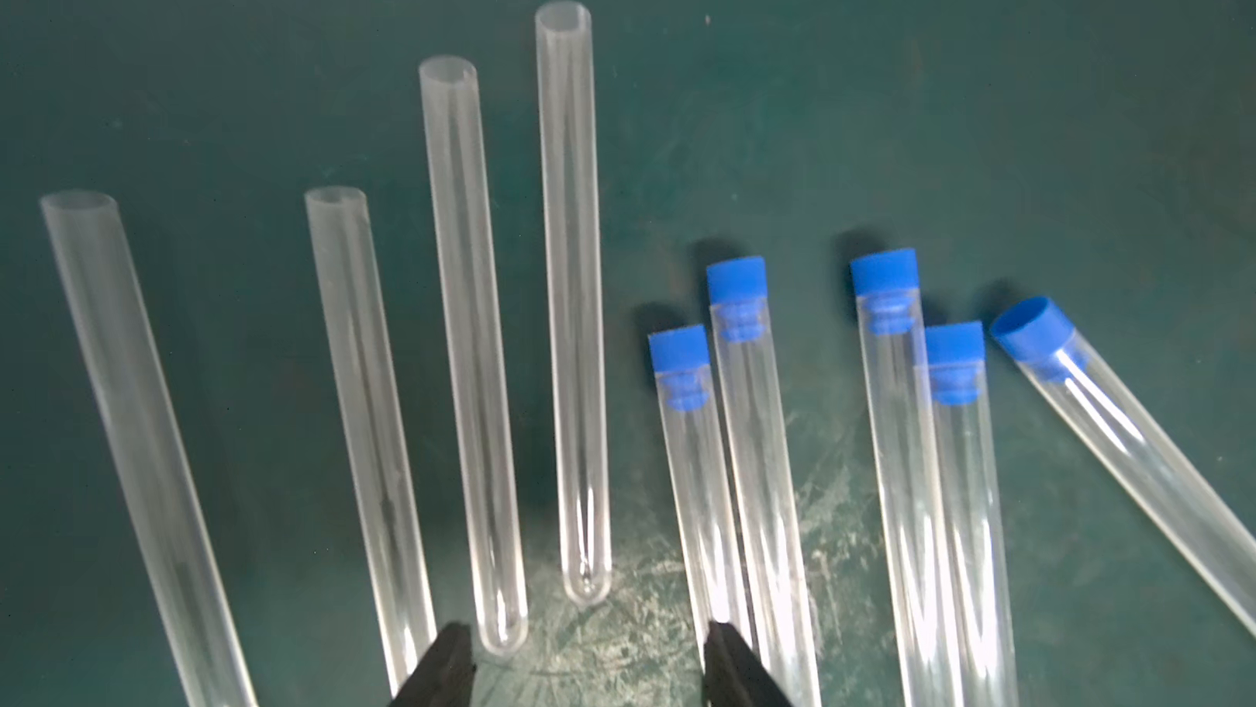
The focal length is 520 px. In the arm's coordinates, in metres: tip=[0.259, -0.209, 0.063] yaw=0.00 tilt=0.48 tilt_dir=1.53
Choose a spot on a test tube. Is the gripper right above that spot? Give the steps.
Test tube: at (84, 224)
Going straight down, the gripper lands at: (584, 566)
Gap right in the image ≈ -0.135 m
Gap up in the image ≈ 0.088 m
Image right, in the arm's axes = (cos(yaw), sin(yaw)) = (cos(0.00), sin(0.00)) = (1.000, 0.000)
Image up, in the arm's axes = (-sin(yaw), cos(yaw)) = (0.000, 1.000)
Move = gap right · image right + gap up · image up = -0.135 · (1.000, 0.000) + 0.088 · (0.000, 1.000) = (-0.135, 0.088) m
Goal = tip + move = (0.259, -0.209) + (-0.135, 0.088) = (0.124, -0.121) m
Distance to move = √((-0.135)² + 0.088²) = 0.161 m
Lined up (within 0.02 m)? 0.161 ≥ 0.02, so no
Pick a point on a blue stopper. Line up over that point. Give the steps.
Blue stopper: at (953, 344)
Going straight down, the gripper lands at: (584, 566)
Gap right in the image ≈ 0.098 m
Gap up in the image ≈ 0.056 m
Image right, in the arm's axes = (cos(yaw), sin(yaw)) = (cos(0.00), sin(0.00)) = (1.000, 0.000)
Image up, in the arm's axes = (-sin(yaw), cos(yaw)) = (0.000, 1.000)
Move = gap right · image right + gap up · image up = 0.098 · (1.000, 0.000) + 0.056 · (0.000, 1.000) = (0.098, 0.056) m
Goal = tip + move = (0.259, -0.209) + (0.098, 0.056) = (0.357, -0.153) m
Distance to move = √(0.098² + 0.056²) = 0.113 m
Lined up to begin with (within 0.02 m)? 0.113 ≥ 0.02, so no
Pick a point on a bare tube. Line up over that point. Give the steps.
Bare tube: at (332, 205)
Going straight down, the gripper lands at: (584, 566)
Gap right in the image ≈ -0.068 m
Gap up in the image ≈ 0.093 m
Image right, in the arm's axes = (cos(yaw), sin(yaw)) = (cos(0.00), sin(0.00)) = (1.000, 0.000)
Image up, in the arm's axes = (-sin(yaw), cos(yaw)) = (0.000, 1.000)
Move = gap right · image right + gap up · image up = -0.068 · (1.000, 0.000) + 0.093 · (0.000, 1.000) = (-0.068, 0.093) m
Goal = tip + move = (0.259, -0.209) + (-0.068, 0.093) = (0.191, -0.116) m
Distance to move = √((-0.068)² + 0.093²) = 0.115 m
Lined up to begin with (within 0.02 m)? 0.115 ≥ 0.02, so no
